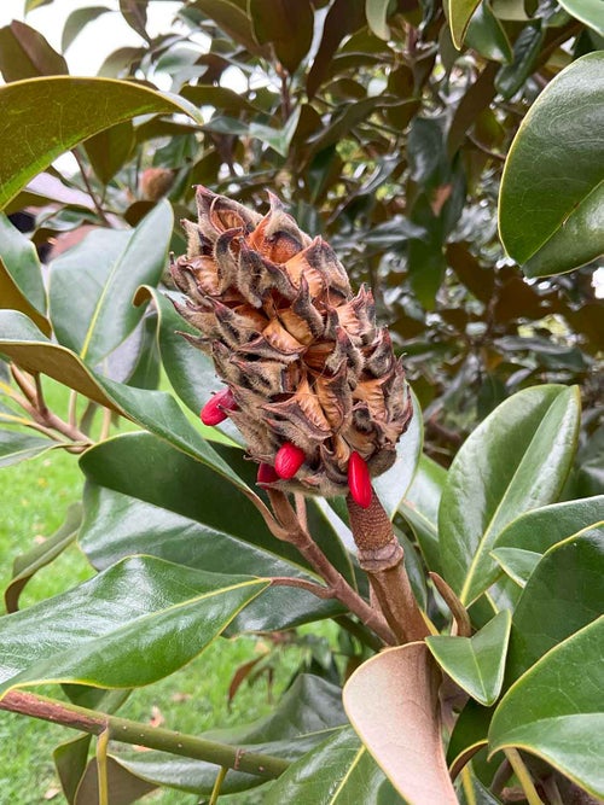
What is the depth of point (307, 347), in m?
0.16
